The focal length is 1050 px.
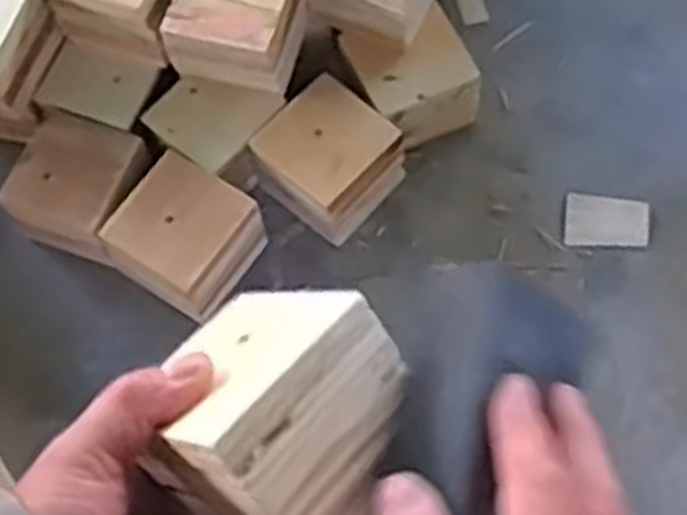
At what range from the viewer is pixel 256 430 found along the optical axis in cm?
38.0

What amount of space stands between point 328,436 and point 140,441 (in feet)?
0.229

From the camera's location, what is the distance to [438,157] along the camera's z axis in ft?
3.092

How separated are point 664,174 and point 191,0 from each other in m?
0.434

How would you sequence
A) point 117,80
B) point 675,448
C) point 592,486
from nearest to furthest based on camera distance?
1. point 592,486
2. point 675,448
3. point 117,80

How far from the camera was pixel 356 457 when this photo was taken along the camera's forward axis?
0.404 meters

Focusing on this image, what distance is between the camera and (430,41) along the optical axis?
895mm

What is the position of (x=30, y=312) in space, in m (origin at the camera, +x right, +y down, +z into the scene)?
(-0.268, 0.047, 0.917)

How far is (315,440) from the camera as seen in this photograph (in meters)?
0.394

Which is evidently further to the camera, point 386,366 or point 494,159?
point 494,159

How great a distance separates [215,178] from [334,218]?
0.335ft

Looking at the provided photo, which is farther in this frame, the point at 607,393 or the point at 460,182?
the point at 460,182

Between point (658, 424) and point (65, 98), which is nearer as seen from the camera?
point (658, 424)

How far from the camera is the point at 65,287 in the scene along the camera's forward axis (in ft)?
3.029

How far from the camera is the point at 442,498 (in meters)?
0.379

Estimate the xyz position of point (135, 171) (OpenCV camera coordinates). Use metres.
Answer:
(-0.172, -0.071, 0.879)

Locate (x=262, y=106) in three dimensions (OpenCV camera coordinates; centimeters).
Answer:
(-6.8, -12.6, 88.5)

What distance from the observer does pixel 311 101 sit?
884 millimetres

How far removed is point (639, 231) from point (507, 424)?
0.554 meters

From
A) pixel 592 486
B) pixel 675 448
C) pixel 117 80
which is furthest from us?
pixel 117 80

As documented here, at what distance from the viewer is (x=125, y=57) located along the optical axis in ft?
3.018

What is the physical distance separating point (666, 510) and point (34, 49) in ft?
2.100

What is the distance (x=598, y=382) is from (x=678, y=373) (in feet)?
0.208
